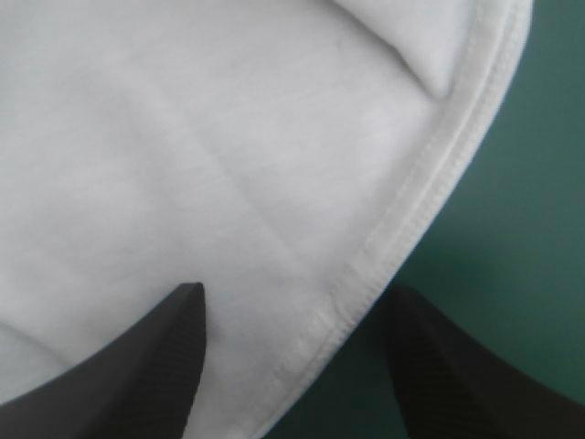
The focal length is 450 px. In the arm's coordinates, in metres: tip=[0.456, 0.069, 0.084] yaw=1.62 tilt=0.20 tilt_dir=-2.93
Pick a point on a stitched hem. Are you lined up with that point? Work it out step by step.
Stitched hem: at (402, 230)
Spot straight below the gripper: (296, 317)
Error right in the picture ≈ 0.026 m
Error up in the picture ≈ 0.026 m
Picture right, in the arm's axes = (cos(yaw), sin(yaw)) = (cos(1.62), sin(1.62)) = (-0.049, 0.999)
Picture up, in the arm's axes = (-sin(yaw), cos(yaw)) = (-0.999, -0.049)
Move = error right × picture right + error up × picture up = 0.026 × (-0.049, 0.999) + 0.026 × (-0.999, -0.049) = (-0.027, 0.025) m
Goal = tip + move = (0.456, 0.069) + (-0.027, 0.025) = (0.429, 0.094) m
Distance to move = √((-0.027)² + 0.025²) = 0.037 m
Lined up (within 0.02 m)? 0.037 ≥ 0.02, so no
